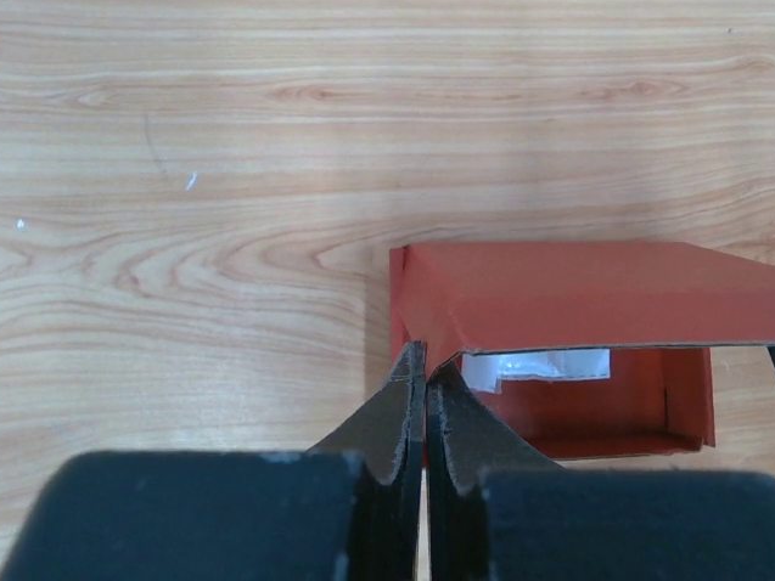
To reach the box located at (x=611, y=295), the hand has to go right.
